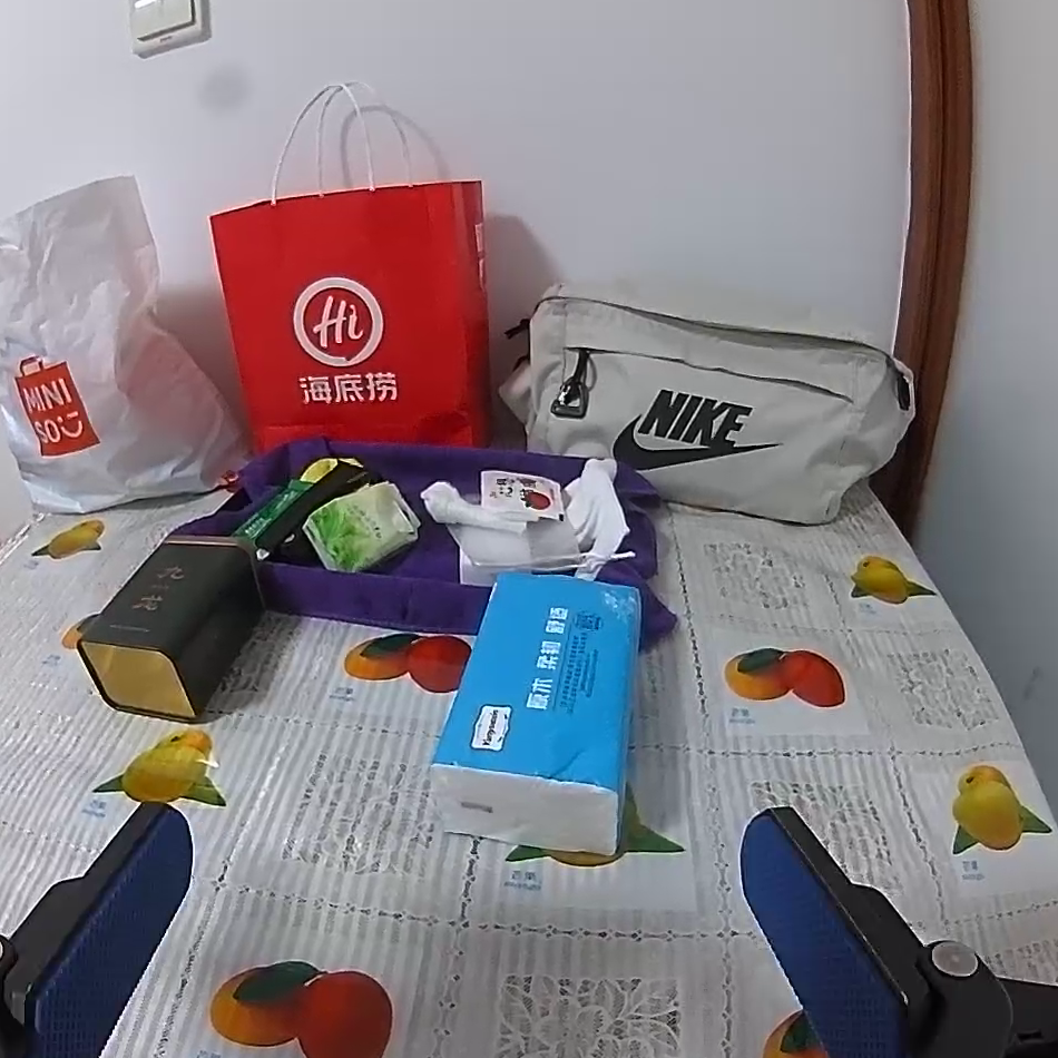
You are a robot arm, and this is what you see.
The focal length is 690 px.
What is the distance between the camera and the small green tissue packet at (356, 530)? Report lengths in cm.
Approx. 50.6 centimeters
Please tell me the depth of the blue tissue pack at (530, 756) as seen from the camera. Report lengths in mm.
Approx. 306 millimeters
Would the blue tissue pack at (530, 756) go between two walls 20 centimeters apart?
Yes
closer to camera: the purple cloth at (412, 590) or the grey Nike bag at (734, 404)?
The purple cloth
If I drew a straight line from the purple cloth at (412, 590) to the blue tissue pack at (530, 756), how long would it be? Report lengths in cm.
Approx. 18.1 centimeters
